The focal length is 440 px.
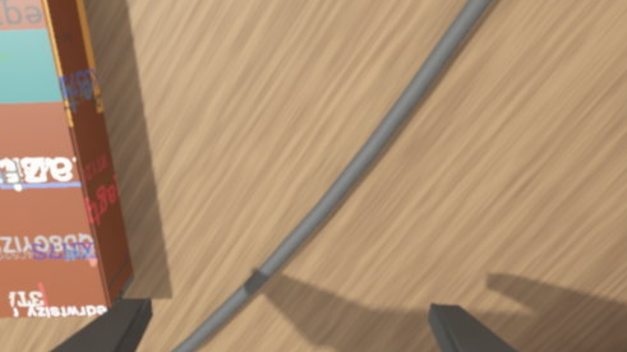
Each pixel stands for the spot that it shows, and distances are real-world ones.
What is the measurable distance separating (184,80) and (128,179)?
4.8cm

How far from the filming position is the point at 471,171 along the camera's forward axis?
178 millimetres

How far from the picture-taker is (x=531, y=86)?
0.166 meters

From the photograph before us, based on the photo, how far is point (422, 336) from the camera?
20.6 cm

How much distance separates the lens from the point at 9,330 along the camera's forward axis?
0.657ft

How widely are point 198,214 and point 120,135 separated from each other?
44 millimetres

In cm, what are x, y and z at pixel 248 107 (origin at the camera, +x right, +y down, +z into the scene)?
(-2.5, -2.6, 16.6)

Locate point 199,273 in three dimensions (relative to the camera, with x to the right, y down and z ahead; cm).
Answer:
(-5.0, 4.3, 19.2)

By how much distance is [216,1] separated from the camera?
0.499 feet

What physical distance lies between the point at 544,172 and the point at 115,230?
17.4cm

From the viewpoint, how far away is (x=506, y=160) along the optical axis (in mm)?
177

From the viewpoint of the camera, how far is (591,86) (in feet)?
0.548

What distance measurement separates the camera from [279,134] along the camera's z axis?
170 mm

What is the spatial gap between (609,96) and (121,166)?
190 millimetres

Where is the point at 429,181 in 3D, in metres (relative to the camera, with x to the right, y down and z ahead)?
(0.047, 0.002, 0.179)

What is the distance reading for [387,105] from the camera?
0.167m
